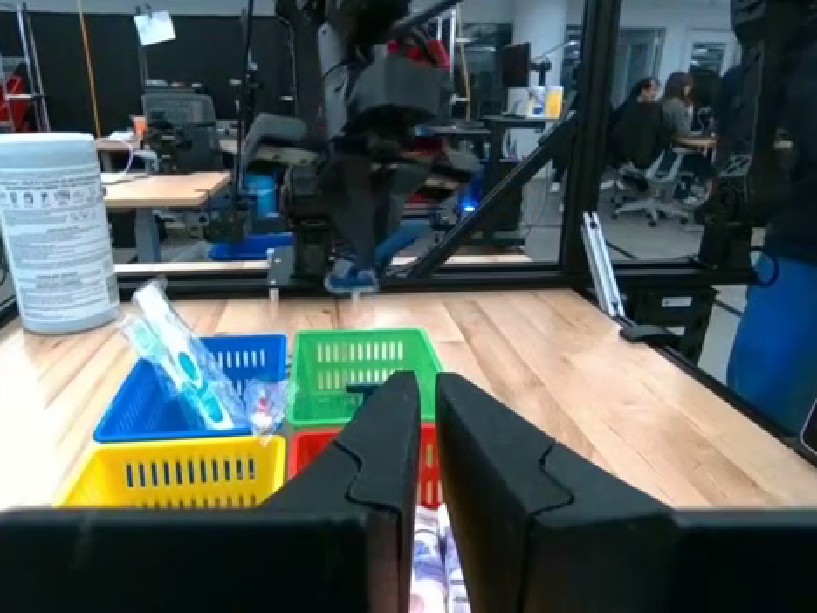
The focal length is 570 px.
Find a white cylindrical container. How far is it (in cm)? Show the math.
Location: (44, 166)
Opposite edges: (36, 134), (75, 331)
Size in pixels = √((75 − 36)² + (331 − 134)²) = 201 px
True size ≈ 21.2 cm
Depth = focal length × true size / size in pixels = 570 × 21.2 / 201 = 60.1 cm
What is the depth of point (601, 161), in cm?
74.4
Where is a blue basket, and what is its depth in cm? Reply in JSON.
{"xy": [145, 418], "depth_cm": 38.8}
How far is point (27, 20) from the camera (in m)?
3.616
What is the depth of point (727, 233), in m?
0.792
